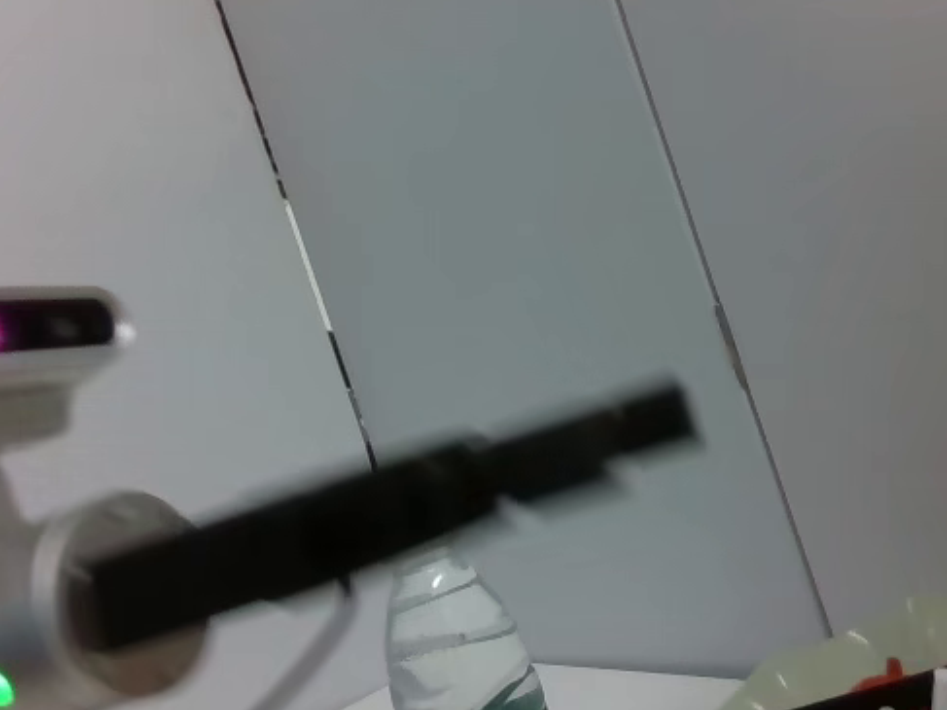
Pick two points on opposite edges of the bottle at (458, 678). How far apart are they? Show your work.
Actual size ≈ 5.9 cm
Edge pixels: (390, 699), (530, 657)
Apparent size = sqrt((530 - 390)^2 + (699 - 657)^2) = 146 px
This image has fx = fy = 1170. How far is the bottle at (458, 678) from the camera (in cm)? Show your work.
Distance from the camera = focal length * actual size / apparent size = 1170 * 5.9 / 146 = 47.3 cm
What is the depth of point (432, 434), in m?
0.870
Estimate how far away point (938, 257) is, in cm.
52.0
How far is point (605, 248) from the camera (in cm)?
67.5
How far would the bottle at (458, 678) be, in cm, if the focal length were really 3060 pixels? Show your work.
Distance from the camera = focal length * actual size / apparent size = 3060 * 5.9 / 146 = 123.7 cm
